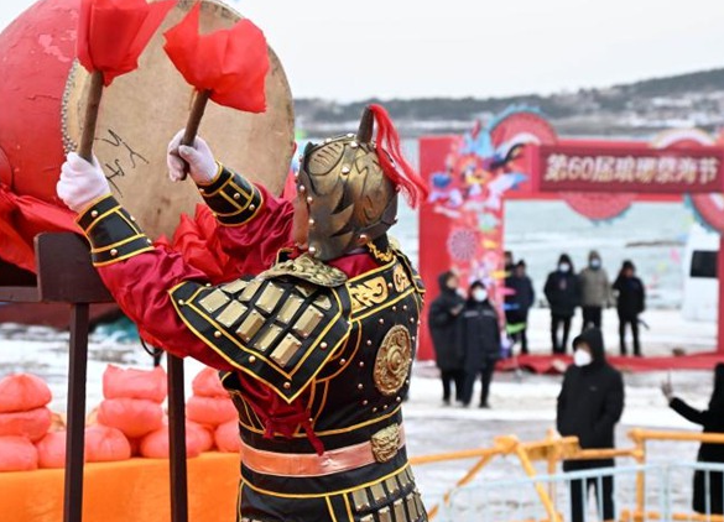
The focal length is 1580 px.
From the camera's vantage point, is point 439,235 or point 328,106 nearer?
point 439,235

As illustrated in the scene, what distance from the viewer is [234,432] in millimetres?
5702

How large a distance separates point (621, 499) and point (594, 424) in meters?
2.34

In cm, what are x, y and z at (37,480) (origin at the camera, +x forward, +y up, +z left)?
(523, -73, 108)

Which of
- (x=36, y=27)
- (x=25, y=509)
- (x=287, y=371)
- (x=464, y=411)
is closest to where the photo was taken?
(x=287, y=371)

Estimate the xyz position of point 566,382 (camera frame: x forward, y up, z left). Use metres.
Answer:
(9.00, -0.69, -1.15)

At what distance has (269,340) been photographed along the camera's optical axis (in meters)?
3.48

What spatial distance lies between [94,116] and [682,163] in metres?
16.6

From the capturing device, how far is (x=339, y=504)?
12.1 feet

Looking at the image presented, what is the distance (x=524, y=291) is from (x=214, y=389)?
43.5 ft

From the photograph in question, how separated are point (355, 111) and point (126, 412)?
2395 inches

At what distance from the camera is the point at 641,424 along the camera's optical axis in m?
14.8

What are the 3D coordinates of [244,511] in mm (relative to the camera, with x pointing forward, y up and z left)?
(3795, -602, 283)

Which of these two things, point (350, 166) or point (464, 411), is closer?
point (350, 166)

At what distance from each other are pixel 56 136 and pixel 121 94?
0.72ft

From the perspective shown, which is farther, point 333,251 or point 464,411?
point 464,411

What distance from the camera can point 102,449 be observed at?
5.47 m

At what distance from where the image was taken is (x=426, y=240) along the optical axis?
18.7 meters

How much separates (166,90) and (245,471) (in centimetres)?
106

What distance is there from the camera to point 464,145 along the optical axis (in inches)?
749

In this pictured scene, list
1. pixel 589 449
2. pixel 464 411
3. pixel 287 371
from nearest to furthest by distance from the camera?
1. pixel 287 371
2. pixel 589 449
3. pixel 464 411

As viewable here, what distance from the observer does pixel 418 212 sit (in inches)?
781

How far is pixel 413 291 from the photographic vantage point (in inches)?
150
